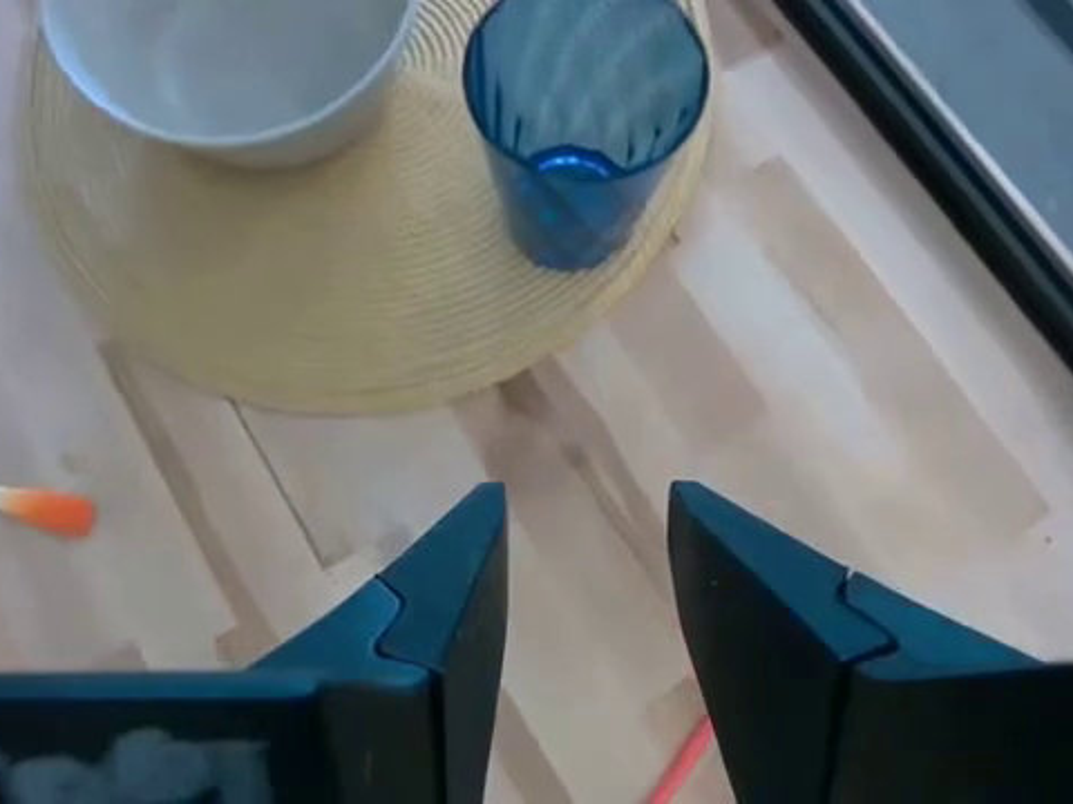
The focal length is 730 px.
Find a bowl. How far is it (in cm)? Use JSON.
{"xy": [249, 79], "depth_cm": 38.6}
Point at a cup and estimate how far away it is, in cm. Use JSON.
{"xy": [586, 68], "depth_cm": 31.1}
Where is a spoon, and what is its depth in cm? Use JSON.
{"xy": [59, 512], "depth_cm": 33.7}
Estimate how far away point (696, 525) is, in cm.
9.2
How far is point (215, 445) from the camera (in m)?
0.346
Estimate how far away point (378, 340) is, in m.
0.356
